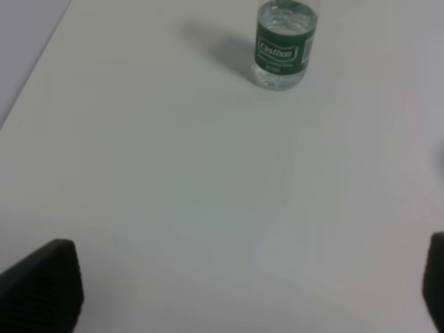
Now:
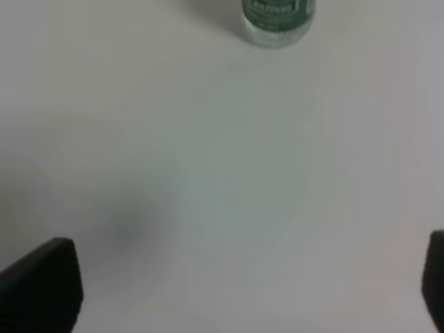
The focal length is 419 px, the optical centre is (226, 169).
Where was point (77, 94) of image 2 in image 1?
[127, 99]
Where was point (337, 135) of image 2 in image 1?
[315, 147]
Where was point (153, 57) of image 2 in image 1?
[187, 84]
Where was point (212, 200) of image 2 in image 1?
[219, 176]
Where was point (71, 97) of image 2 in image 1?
[122, 100]
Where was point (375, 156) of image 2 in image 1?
[342, 162]
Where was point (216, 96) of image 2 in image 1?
[230, 113]
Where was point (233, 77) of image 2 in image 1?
[243, 103]
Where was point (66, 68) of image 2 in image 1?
[122, 82]
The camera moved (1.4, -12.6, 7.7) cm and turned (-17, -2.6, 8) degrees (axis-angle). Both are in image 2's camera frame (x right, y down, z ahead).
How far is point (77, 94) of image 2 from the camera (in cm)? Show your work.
Match in image 1: (127, 99)
Lens distortion: small
Without the rotation = (127, 99) rotated by (17, 2.6, -8) degrees = (120, -23)
Disparity in y = -23 - 94 = -117 px
Pixels from centre = -23 - 169 = -192 px
Depth = (focal length * move down - pixels from centre * move ahead) / disparity = (419 * (-12.6) - (-192) * 7.7) / (-117) = (-5279.4 - (-1478.4)) / (-117) = -3801 / (-117) = 32.5 cm
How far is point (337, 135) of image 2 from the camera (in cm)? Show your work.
Match in image 1: (315, 147)
Lens distortion: small
Without the rotation = (315, 147) rotated by (17, 2.6, -8) degrees = (328, 1)
Disparity in y = 1 - 135 = -134 px
Pixels from centre = 1 - 169 = -168 px
Depth = (focal length * move down - pixels from centre * move ahead) / disparity = (419 * (-12.6) - (-168) * 7.7) / (-134) = (-5279.4 - (-1293.6)) / (-134) = -3985.8 / (-134) = 29.7 cm
